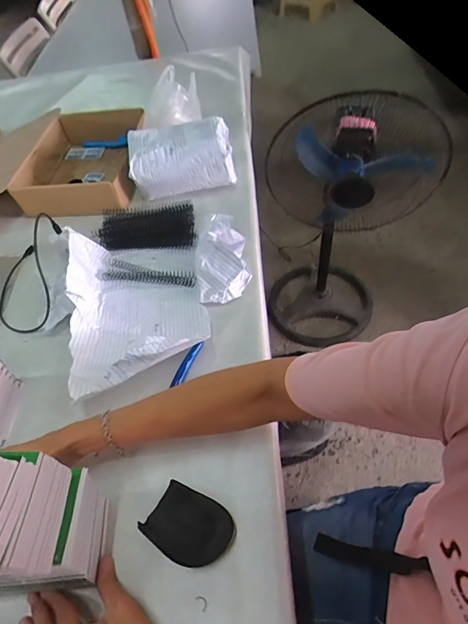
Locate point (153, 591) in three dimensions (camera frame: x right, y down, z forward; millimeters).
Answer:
(-79, 275, 385)

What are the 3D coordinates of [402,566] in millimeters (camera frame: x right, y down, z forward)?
(181, 273, 419)

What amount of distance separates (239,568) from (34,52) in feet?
6.065

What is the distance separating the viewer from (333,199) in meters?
0.881

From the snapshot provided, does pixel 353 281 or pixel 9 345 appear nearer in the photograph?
pixel 9 345

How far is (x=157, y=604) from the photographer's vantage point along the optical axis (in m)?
0.378

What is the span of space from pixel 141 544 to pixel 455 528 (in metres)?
0.299

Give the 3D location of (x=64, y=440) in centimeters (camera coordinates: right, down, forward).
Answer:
(-17.9, 13.5, 41.1)

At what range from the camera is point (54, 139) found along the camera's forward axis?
0.857 meters

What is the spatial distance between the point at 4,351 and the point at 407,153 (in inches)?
32.48

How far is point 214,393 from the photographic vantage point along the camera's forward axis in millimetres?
404

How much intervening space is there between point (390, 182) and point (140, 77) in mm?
730

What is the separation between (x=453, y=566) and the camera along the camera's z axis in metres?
0.293

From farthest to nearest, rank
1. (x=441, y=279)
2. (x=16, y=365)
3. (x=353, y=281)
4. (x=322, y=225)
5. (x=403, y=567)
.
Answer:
(x=353, y=281), (x=441, y=279), (x=322, y=225), (x=16, y=365), (x=403, y=567)

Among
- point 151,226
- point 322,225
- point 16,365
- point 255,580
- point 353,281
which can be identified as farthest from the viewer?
point 353,281

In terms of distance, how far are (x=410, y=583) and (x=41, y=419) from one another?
1.549ft

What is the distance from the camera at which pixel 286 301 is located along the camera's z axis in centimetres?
162.9

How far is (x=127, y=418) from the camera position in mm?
412

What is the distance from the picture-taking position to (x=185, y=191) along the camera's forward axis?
0.733 m

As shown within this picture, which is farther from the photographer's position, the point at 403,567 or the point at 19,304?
the point at 19,304

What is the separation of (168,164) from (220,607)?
63.4 centimetres

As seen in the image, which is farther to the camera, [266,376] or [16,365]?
[16,365]

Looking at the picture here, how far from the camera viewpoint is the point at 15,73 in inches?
58.10
